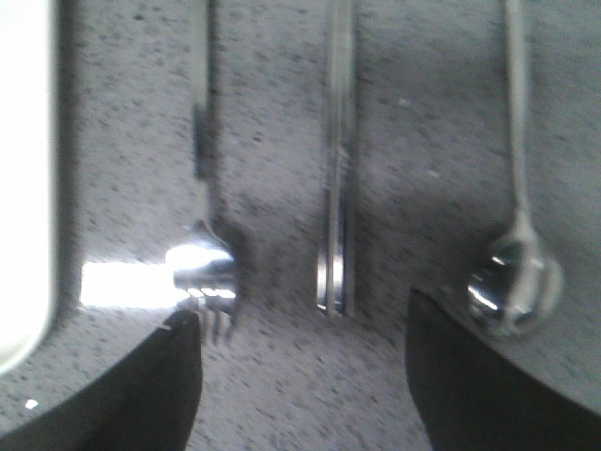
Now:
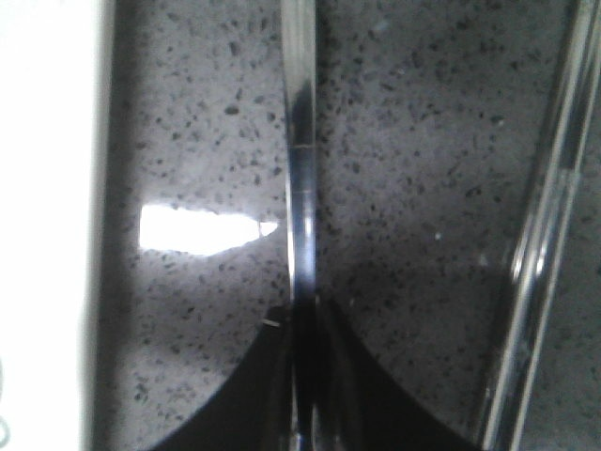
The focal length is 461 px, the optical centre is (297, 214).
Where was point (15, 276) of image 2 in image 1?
[0, 141]
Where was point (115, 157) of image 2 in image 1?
[67, 54]
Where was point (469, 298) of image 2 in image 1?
[307, 127]
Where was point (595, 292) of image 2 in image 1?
[383, 115]
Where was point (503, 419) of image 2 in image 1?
[341, 206]
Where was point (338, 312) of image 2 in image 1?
on the gripper
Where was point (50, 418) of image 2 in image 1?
[27, 245]
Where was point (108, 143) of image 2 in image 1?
[62, 43]
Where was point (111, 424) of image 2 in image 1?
[73, 246]
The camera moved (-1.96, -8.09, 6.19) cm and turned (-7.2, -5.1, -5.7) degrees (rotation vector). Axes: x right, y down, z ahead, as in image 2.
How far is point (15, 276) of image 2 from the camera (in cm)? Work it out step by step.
In image 1: (0, 141)
Lens distortion: small
Without the rotation = (0, 141) rotated by (7.2, 5.1, 5.7) degrees = (58, 59)
Shift in y = 59 - 276 = -217 px
Pixels from centre = 59 - 214 = -155 px
Depth = (focal length * move down - pixels from centre * move ahead) / shift = (461 * (-8.09) - (-155) * 6.19) / (-217) = (-3729.49 - (-959.45)) / (-217) = -2770.04 / (-217) = 12.8 cm
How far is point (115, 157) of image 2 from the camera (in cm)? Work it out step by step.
In image 1: (67, 54)
Lens distortion: small
Without the rotation = (67, 54) rotated by (7.2, 5.1, 5.7) degrees = (125, -27)
Shift in y = -27 - 157 = -184 px
Pixels from centre = -27 - 214 = -241 px
Depth = (focal length * move down - pixels from centre * move ahead) / shift = (461 * (-8.09) - (-241) * 6.19) / (-184) = (-3729.49 - (-1491.79)) / (-184) = -2237.7 / (-184) = 12.2 cm
